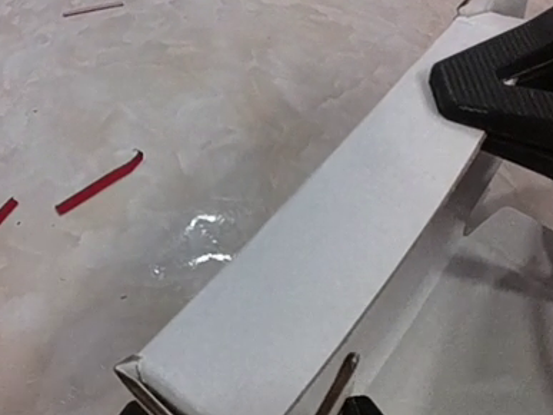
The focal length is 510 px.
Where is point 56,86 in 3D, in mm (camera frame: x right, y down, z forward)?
(-103, -56, 216)

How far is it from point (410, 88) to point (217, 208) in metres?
0.10

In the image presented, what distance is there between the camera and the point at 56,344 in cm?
14.7

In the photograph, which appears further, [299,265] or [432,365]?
[432,365]

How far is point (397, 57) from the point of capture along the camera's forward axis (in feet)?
0.87

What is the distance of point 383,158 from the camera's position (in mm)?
100

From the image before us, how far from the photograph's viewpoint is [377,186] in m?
0.10

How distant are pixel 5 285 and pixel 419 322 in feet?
0.47

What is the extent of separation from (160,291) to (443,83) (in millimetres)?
111

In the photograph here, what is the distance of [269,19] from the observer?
27.1 centimetres

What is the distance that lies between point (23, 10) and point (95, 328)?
0.20 meters

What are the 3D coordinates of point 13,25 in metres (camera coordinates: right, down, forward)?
(-0.147, -0.101, 0.243)

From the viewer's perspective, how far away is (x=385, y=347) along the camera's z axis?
0.16 metres

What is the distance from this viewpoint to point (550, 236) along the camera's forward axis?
0.20m

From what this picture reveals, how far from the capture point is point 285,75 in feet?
0.79

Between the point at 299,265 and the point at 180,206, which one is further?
the point at 180,206

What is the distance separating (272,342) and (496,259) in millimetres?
146

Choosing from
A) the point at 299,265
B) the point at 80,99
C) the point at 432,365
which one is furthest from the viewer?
the point at 80,99

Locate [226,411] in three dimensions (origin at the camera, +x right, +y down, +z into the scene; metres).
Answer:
(-0.007, 0.030, 0.070)

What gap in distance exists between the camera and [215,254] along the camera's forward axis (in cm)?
17.7

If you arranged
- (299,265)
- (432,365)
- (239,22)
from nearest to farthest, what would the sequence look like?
(299,265), (432,365), (239,22)

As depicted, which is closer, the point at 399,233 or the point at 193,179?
the point at 399,233

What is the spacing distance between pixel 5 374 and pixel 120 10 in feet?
0.67
